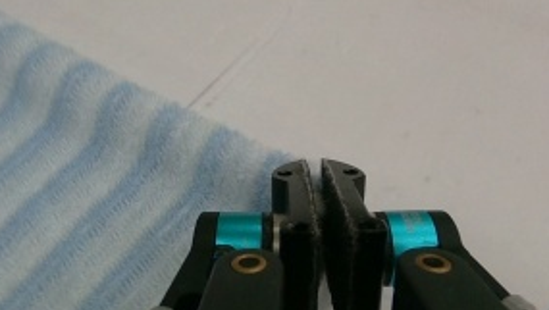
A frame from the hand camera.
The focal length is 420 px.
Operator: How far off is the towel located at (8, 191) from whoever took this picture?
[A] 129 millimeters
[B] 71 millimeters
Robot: [A]
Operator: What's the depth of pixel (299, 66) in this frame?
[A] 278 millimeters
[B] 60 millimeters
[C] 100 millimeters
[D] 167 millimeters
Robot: [D]
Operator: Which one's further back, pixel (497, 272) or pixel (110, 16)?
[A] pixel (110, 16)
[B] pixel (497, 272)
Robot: [A]
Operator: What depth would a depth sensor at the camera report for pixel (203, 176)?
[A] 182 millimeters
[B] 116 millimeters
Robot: [B]
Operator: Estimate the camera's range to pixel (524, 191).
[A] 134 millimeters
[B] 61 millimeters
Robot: [A]
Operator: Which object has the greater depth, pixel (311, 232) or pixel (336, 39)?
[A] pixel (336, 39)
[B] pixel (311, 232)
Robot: [A]
